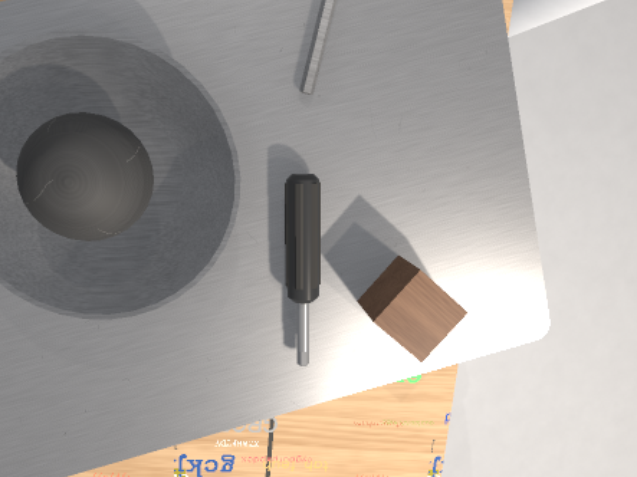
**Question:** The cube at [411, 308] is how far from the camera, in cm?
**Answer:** 30.5 cm

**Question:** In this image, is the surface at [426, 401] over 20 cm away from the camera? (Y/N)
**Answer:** Y

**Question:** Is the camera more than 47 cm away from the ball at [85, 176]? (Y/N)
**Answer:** N

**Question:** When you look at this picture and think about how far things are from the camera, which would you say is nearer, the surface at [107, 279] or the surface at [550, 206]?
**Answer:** the surface at [107, 279]

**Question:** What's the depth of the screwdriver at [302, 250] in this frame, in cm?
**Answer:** 30.9 cm

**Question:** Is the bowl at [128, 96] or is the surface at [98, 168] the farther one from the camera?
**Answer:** the bowl at [128, 96]

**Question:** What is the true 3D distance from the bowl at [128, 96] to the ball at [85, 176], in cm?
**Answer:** 7.4 cm

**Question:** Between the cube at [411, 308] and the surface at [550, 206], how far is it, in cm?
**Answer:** 117.6 cm

